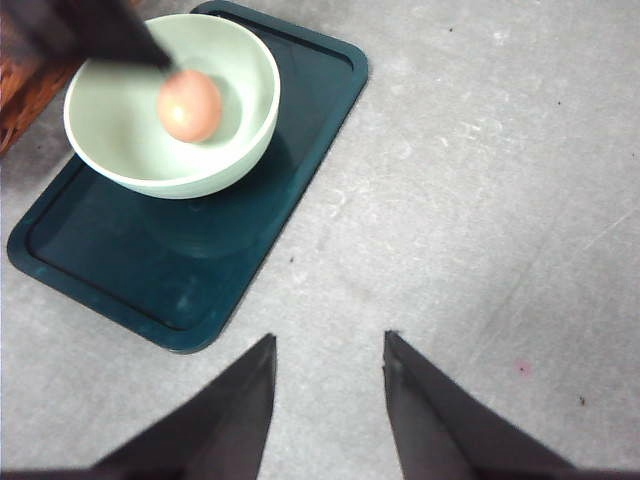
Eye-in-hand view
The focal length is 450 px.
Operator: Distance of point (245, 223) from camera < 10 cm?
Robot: No.
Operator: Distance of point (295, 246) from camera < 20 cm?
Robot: No.
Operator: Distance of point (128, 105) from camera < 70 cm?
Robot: Yes.
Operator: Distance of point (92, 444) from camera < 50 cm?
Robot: Yes.
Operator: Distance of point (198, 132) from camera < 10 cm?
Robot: No.
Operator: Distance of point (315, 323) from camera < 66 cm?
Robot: Yes.
